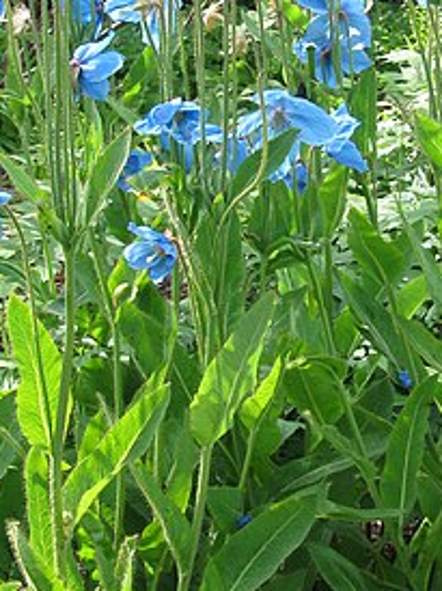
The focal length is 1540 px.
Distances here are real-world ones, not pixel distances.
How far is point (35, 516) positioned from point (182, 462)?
20cm

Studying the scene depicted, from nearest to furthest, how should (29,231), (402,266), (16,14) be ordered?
(16,14), (402,266), (29,231)

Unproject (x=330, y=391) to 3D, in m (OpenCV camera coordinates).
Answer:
(0.15, 0.13, 2.17)

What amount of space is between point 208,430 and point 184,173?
1.54ft

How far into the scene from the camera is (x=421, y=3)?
2.39m

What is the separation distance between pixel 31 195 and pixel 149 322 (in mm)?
489

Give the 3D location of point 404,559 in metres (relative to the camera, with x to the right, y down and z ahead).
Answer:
(0.25, 0.36, 2.15)

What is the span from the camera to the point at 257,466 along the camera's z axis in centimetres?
222

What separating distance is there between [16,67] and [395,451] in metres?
0.73

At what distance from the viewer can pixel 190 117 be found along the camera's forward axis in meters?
2.20

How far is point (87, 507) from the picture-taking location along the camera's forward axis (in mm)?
1981

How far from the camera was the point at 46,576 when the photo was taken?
1937mm

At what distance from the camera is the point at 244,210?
2475 millimetres

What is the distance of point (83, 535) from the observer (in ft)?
6.87

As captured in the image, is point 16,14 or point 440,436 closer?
point 16,14

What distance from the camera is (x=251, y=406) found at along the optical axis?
6.88 feet

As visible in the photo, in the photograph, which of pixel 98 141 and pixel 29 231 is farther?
pixel 29 231

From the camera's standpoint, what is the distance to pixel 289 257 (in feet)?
7.74

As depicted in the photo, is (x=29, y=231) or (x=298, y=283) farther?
(x=29, y=231)

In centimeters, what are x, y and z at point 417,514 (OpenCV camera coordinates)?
(33, 36, 259)

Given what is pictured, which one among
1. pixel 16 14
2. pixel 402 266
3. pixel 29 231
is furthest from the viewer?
pixel 29 231

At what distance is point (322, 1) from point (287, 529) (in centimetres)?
79

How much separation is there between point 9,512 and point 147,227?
47 centimetres
